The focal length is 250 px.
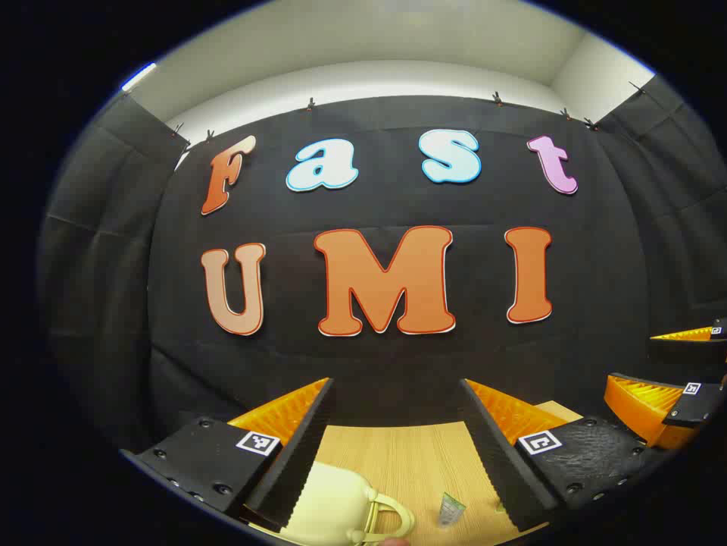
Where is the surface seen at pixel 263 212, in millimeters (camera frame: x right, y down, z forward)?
(-326, -216, 703)

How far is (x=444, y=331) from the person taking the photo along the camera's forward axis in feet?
2.036

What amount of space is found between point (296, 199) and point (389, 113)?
483 mm

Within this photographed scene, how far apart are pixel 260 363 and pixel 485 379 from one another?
0.718 m

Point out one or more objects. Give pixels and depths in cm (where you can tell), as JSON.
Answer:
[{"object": "black cloth wall", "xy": [397, 364], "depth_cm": 63.6}, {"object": "wooden table", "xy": [404, 455], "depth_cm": 45.9}, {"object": "small skin care tube", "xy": [450, 509]}, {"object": "pale yellow suitcase", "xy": [336, 504]}]

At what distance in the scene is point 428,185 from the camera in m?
0.648

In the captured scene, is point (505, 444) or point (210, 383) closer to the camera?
point (505, 444)

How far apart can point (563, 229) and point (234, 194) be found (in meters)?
1.141

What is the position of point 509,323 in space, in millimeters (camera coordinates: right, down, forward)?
(420, 169, 593)

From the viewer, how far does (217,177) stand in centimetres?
74.6

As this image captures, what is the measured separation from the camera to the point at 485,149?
630mm

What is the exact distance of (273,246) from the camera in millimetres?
689

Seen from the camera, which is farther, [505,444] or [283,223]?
[283,223]

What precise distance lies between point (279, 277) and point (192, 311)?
427mm

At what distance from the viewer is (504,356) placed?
0.587 m

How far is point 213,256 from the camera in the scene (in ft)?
2.348

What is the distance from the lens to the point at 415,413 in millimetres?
625
